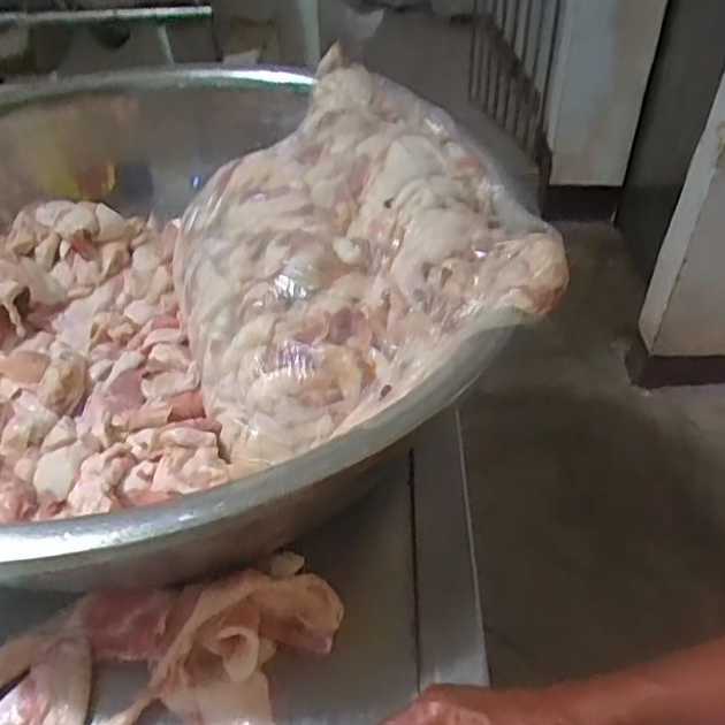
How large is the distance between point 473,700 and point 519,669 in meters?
1.08

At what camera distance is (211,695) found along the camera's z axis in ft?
1.62

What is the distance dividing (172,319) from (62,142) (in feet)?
0.91

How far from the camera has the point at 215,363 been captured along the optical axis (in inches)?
24.71

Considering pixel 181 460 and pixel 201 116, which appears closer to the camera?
pixel 181 460

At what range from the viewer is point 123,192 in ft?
2.89

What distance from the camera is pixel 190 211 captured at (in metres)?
0.78

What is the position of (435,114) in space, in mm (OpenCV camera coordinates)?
(83, -283, 766)

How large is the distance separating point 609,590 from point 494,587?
254 mm

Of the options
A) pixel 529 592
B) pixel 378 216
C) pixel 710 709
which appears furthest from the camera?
pixel 529 592

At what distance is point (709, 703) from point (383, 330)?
349 millimetres

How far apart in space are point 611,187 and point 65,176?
202.3 centimetres

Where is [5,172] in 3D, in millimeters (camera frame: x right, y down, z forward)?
(-474, -253, 892)

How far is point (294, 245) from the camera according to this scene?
2.056 feet

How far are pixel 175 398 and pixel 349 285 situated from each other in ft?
0.69

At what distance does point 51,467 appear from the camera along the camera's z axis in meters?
0.59

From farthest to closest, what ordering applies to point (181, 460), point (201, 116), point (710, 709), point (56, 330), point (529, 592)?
point (529, 592), point (201, 116), point (56, 330), point (181, 460), point (710, 709)

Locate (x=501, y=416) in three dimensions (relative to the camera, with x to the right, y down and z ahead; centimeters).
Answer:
(32.5, 12.6, 157.8)

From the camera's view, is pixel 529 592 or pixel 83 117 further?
pixel 529 592

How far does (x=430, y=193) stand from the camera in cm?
64.8

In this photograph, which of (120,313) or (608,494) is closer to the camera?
(120,313)

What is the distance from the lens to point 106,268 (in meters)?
0.85

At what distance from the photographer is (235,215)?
69.7 cm
